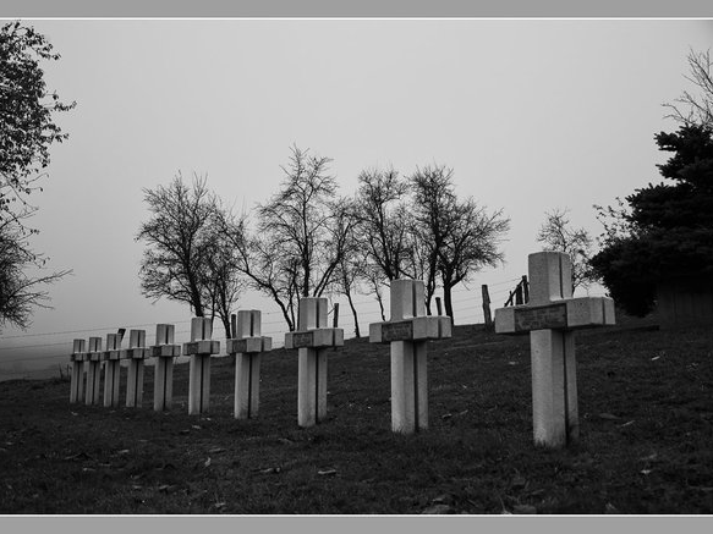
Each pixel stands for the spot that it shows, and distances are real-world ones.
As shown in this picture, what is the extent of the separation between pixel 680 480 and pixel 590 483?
0.69 meters

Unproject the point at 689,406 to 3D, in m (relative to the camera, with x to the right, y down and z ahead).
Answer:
(4.14, 1.74, 8.77)

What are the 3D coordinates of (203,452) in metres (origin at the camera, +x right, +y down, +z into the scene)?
(-1.93, 2.34, 8.79)

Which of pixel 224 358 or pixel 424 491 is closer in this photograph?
pixel 424 491

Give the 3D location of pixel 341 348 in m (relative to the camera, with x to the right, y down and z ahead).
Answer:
(-0.55, 3.07, 26.20)

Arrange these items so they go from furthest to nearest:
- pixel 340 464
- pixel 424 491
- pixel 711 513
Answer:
pixel 340 464
pixel 424 491
pixel 711 513

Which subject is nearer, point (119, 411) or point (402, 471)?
point (402, 471)

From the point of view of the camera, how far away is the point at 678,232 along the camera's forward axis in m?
18.0

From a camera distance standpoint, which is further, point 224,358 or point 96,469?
point 224,358

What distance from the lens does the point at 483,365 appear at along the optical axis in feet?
51.0

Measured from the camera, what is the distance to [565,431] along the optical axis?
735 cm

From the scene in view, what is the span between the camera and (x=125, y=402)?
772 inches

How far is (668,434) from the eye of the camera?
24.7 feet

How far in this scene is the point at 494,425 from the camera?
9.02 meters

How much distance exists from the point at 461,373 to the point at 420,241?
63.7 ft

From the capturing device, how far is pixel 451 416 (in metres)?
10.1

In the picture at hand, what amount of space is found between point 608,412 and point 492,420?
1486 mm

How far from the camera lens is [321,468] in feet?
23.5

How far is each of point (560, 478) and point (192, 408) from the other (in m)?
9.80

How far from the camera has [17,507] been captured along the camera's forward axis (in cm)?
594

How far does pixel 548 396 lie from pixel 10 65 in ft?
33.2

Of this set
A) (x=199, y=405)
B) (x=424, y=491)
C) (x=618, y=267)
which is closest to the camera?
(x=424, y=491)

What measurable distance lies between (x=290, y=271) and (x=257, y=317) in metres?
14.8
